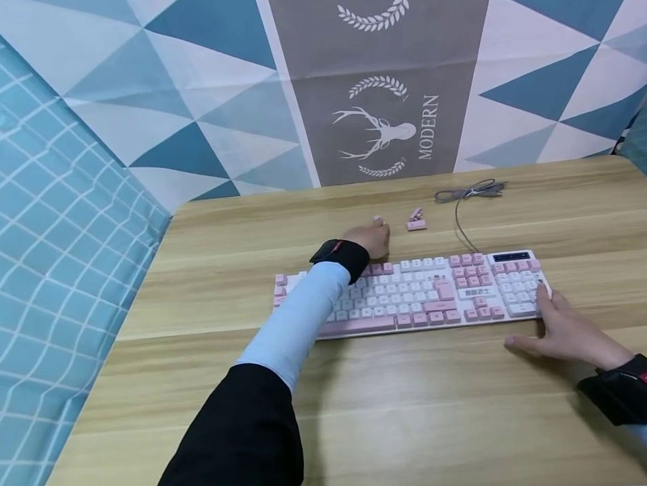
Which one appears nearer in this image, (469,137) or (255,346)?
(255,346)

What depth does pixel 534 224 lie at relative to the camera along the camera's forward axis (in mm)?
526

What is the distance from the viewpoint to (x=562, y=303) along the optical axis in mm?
412

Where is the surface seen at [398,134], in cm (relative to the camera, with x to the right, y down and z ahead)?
(14.5, -23.2, 59.6)

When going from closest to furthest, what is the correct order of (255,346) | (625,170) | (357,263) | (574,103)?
1. (255,346)
2. (357,263)
3. (574,103)
4. (625,170)

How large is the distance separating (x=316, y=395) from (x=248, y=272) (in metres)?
0.27

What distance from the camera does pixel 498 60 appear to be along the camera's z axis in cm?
47.0

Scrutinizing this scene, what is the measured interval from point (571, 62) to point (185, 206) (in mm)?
795

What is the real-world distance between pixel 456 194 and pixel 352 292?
1.050ft

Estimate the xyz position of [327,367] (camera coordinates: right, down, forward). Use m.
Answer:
(0.007, 0.198, 0.458)

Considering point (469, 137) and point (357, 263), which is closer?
point (357, 263)

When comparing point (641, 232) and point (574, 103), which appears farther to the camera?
point (574, 103)

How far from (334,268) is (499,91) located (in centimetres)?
45.0

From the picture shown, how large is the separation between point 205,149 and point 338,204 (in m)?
0.28

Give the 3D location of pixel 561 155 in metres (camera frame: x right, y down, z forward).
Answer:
(0.517, -0.211, 0.630)

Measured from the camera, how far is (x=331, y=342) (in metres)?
0.49

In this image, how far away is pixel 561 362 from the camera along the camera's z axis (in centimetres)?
39.6

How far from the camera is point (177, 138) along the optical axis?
641 mm

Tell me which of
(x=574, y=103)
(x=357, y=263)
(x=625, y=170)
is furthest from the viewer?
(x=625, y=170)

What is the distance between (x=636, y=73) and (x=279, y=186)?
2.315 ft

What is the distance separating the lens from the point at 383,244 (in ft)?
1.66

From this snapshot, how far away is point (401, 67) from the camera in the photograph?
1.611ft

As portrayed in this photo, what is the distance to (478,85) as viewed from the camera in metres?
0.51
